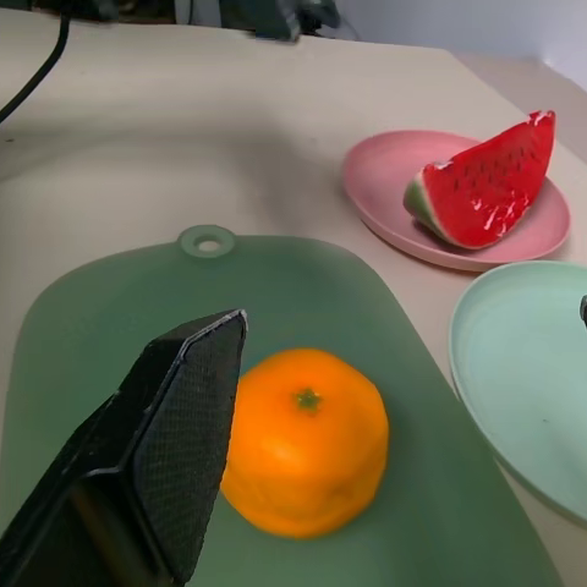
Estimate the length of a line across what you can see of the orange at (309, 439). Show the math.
Actual size ≈ 7.4 cm
Opposite edges: (293, 537), (325, 351)
Size in pixels = sqrt((325 - 293)^2 + (537 - 351)^2) = 189 px
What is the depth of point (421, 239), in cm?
37.3
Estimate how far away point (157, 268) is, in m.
0.30
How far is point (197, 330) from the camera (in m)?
0.08
